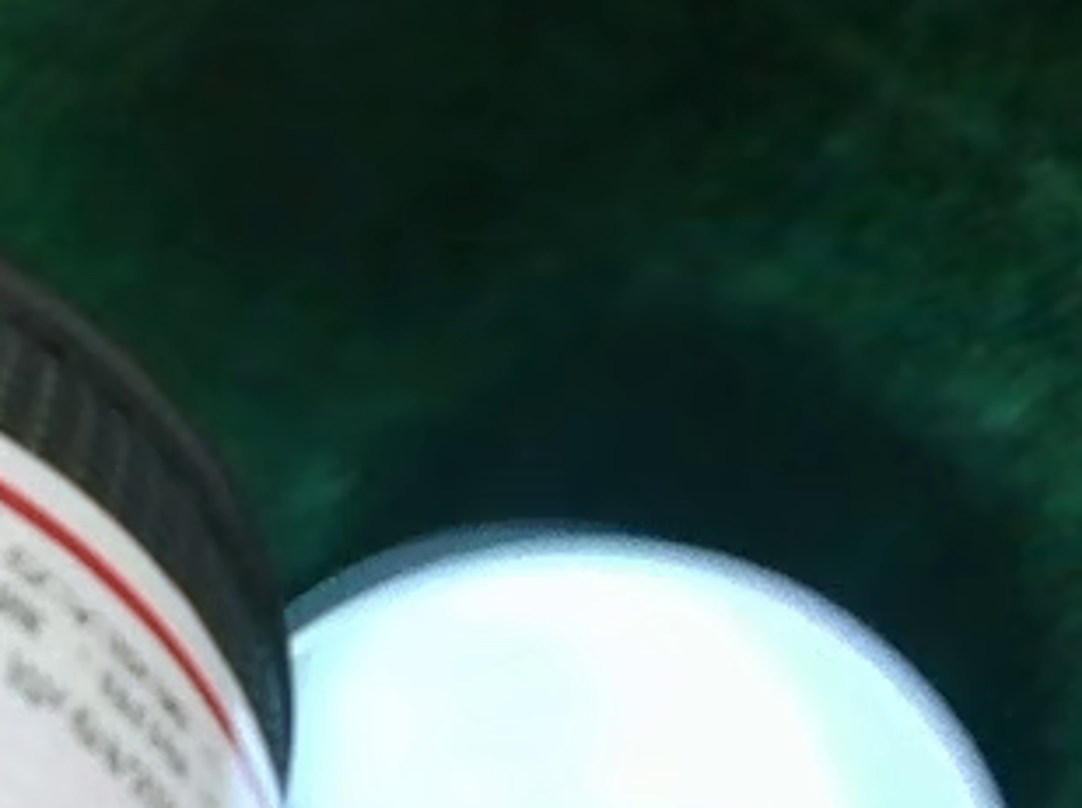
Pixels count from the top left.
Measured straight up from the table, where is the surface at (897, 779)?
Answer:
0.029 metres
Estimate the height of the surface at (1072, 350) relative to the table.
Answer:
0.000 metres
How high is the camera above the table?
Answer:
0.305 metres
